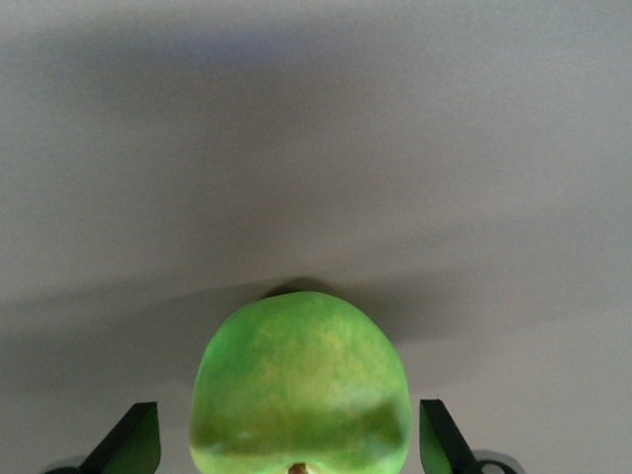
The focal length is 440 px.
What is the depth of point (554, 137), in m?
0.16
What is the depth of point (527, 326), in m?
0.20
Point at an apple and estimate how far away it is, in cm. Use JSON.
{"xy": [301, 417], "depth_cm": 13.4}
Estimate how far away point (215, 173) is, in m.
0.16
